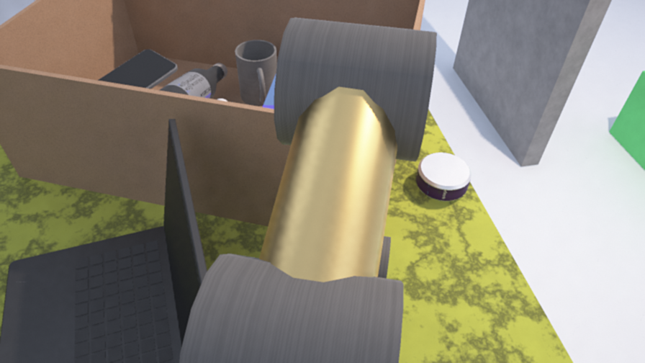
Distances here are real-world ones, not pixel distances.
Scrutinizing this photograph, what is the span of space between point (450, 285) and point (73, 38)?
758 mm

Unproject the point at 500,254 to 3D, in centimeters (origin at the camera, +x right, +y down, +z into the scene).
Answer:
(26.0, 10.7, 72.5)

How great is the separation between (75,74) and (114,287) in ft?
1.459

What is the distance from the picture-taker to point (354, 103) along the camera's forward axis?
11.20 inches

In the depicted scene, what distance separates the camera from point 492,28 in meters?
2.228

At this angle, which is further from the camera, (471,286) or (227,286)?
(471,286)

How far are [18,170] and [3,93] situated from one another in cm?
17.0

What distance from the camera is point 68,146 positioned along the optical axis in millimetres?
735

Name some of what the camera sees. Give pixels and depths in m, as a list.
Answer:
- mug [255, 70]: 0.904 m
- can [443, 176]: 0.787 m

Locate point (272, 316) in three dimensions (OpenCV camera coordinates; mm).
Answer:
(-22, 58, 215)

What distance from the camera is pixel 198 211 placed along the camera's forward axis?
0.771m

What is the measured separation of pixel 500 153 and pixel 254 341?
7.098ft

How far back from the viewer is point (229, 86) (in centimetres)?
100.7

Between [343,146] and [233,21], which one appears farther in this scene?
[233,21]

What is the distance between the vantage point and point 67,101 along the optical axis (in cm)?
66.7

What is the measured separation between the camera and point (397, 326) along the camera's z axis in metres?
0.212

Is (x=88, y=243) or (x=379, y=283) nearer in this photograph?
(x=379, y=283)

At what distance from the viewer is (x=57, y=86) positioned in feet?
2.137
